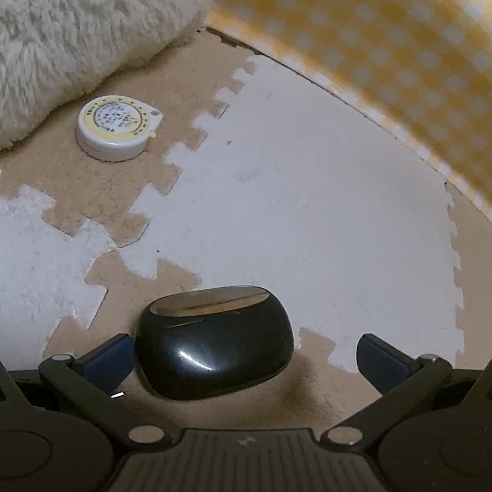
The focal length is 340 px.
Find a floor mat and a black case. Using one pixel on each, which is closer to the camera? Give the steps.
Floor mat: at (314, 209), depth ≈ 25.1 cm
Black case: at (215, 340), depth ≈ 14.6 cm
Comparison: 14.6 < 25.1
Closer to the camera: black case
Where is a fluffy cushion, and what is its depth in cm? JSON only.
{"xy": [12, 29], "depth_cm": 10.9}
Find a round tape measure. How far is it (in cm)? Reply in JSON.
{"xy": [116, 130], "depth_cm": 19.1}
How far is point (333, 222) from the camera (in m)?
0.253
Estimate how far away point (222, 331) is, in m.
0.150
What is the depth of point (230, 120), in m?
0.260
